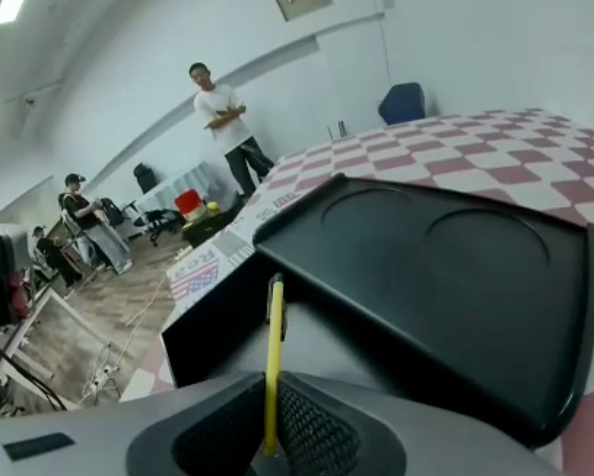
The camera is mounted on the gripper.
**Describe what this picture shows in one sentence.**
A gripper holds a thin yellow stick-like object over an open black container on a table, while several people stand in the room beyond.

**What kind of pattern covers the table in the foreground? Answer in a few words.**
Red and white checks

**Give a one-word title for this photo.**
Gripping

**Which one is farther, camera-wise: the black box at (216, 319) or pixel (186, 208)?**
Pixel (186, 208) sits farther back.

**Need depth of pixel (69, 313) from the camera.**
1.22 metres, roughly.

**Find the distance between pixel (302, 351) and the camera.**
It's roughly 0.18 metres from the lens.

